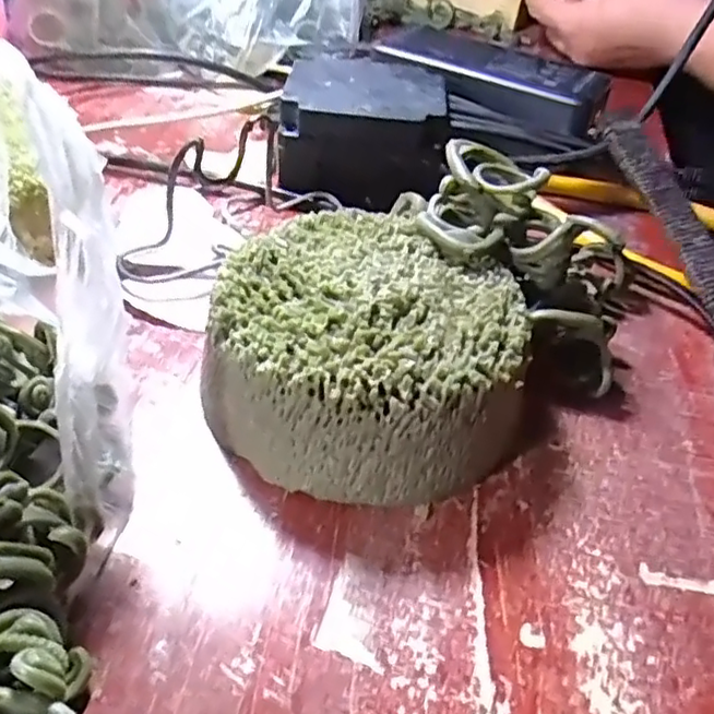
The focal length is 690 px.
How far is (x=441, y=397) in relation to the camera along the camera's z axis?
194 millimetres

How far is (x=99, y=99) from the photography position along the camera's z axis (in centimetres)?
42.0

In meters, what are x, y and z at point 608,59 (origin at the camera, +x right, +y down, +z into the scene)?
(0.189, -0.223, 0.518)

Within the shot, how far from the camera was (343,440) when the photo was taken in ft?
0.644

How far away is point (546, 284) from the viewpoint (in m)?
0.252

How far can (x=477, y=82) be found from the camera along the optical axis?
14.54 inches

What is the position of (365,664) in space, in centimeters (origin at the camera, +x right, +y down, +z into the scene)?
(0.2, 7.7, 17.3)

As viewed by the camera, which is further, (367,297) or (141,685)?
(367,297)

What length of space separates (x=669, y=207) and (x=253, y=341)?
0.267 m

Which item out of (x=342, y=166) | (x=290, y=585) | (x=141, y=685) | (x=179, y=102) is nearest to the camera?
(x=141, y=685)

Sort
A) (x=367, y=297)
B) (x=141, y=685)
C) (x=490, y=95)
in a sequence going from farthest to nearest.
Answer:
(x=490, y=95) → (x=367, y=297) → (x=141, y=685)

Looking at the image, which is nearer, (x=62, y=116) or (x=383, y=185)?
(x=62, y=116)

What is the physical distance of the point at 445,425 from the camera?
19.8cm

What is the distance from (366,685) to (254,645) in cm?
2.9

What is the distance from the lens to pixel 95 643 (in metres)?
0.172

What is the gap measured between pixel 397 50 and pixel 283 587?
31.3 centimetres

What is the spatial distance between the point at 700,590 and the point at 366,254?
14.3cm

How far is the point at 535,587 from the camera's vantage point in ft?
0.633

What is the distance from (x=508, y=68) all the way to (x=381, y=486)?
0.267m

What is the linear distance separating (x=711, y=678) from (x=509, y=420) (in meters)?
0.091

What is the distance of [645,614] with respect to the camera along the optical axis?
0.623ft

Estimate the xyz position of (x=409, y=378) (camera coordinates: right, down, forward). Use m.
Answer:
(0.015, 0.006, 0.192)

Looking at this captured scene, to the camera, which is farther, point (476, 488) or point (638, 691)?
point (476, 488)
